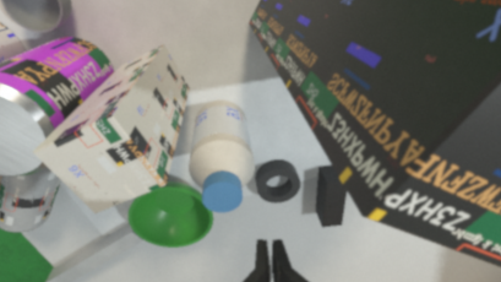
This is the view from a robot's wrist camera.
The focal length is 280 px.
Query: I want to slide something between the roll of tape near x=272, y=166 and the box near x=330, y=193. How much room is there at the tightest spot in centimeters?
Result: 2.6
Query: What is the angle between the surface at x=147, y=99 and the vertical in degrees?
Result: 0
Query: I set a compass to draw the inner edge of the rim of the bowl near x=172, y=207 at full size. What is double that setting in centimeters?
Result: 8.9
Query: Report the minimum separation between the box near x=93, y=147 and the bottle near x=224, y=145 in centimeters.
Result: 2.4
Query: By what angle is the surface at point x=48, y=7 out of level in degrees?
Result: 0
